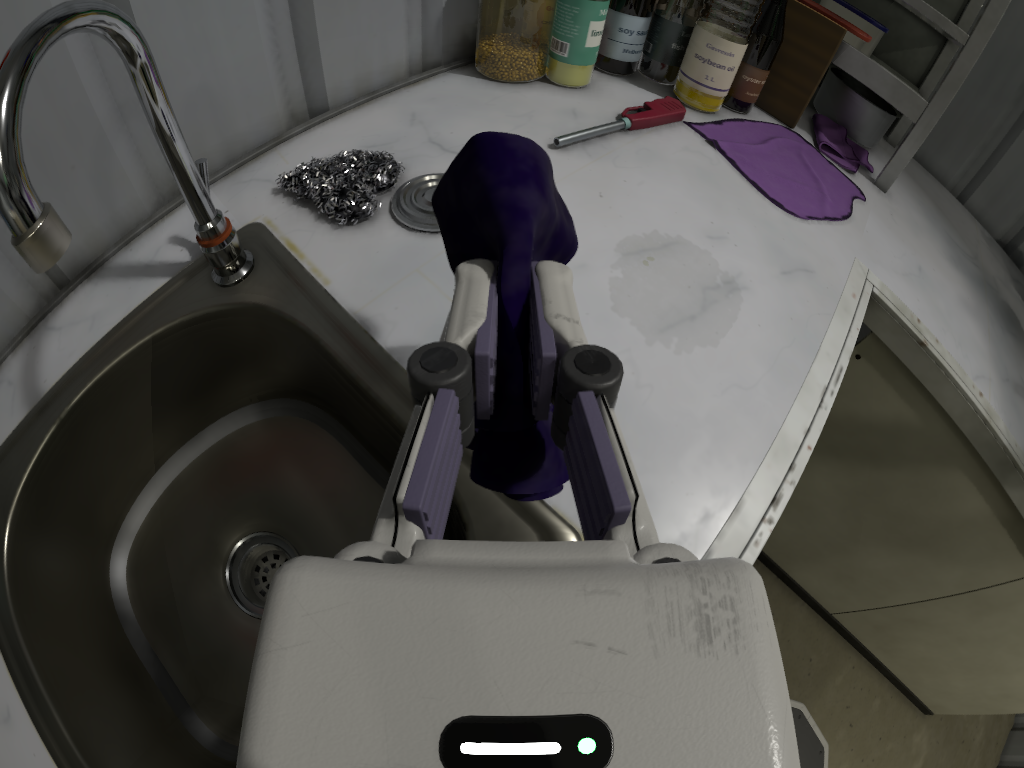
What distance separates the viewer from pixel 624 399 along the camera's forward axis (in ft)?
1.084

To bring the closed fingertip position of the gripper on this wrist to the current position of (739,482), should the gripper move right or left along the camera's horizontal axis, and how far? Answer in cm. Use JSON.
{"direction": "right", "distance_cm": 16.9}

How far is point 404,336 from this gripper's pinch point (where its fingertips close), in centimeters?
21.8

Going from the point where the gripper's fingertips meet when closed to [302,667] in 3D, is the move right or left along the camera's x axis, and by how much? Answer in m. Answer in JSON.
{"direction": "left", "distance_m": 0.025}

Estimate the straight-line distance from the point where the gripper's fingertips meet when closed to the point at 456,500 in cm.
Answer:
18.4

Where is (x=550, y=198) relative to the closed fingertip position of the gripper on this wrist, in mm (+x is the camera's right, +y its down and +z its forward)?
(12, -39, 1)

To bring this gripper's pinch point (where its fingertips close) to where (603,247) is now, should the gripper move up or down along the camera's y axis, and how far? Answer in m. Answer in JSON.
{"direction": "up", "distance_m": 0.105}

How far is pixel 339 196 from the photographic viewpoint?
1.232ft

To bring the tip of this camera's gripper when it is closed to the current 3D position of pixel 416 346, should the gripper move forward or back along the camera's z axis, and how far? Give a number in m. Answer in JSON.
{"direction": "forward", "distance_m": 0.199}

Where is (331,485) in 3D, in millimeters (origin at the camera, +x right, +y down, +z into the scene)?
(-187, 105, 442)

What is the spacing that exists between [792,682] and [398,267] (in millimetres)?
1328

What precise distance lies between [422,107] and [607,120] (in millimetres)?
235

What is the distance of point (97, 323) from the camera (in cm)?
31.5

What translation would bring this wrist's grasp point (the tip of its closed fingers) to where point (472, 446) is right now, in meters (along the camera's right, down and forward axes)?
(-0.015, 0.043, 0.036)

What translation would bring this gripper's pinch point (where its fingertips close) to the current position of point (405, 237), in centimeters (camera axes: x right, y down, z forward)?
(-9.4, -11.0, 24.9)

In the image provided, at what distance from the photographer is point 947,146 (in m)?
0.621

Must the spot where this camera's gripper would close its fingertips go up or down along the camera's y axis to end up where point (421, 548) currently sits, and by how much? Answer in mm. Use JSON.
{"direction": "down", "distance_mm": 43}

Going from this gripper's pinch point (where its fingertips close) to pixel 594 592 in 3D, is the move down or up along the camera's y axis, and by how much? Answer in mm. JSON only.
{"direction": "down", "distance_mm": 45}

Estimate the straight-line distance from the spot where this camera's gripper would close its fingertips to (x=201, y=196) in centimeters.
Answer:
29.8

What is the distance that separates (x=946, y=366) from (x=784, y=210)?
298 mm
